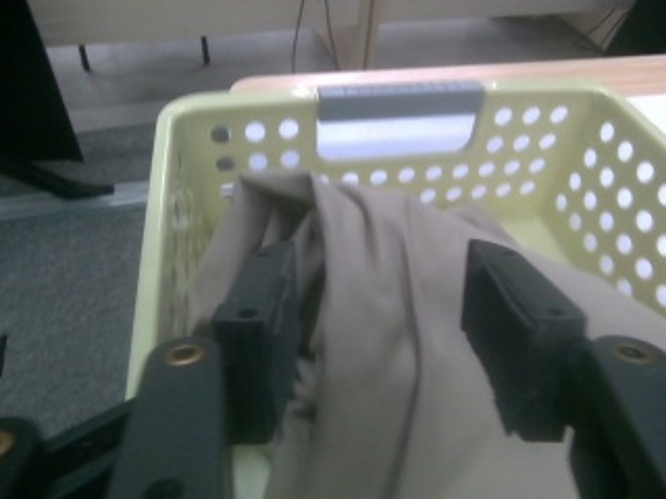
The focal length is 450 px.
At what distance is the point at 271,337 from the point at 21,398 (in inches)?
38.64

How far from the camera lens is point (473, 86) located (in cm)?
20.7

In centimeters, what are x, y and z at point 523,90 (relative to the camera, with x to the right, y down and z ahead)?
(8.9, -7.5, 21.0)

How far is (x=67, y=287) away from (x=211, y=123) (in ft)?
3.15

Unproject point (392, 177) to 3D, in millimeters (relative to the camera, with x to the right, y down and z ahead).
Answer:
(30, -37, 231)

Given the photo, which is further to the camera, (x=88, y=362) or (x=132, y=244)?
(x=132, y=244)

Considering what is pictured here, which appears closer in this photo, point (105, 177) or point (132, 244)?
point (132, 244)

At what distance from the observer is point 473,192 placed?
0.25m

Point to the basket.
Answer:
(646, 208)

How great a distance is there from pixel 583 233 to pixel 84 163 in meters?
1.19

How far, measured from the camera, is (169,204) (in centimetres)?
15.3

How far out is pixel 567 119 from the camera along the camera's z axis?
22.4 centimetres

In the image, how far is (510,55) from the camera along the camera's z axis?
1815 mm

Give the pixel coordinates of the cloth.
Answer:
(386,240)

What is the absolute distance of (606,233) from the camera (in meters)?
0.22

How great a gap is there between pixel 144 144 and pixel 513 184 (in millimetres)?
1243

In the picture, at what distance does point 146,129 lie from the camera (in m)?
1.33

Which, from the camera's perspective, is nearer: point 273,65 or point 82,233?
point 82,233

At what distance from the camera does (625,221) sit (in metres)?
0.21
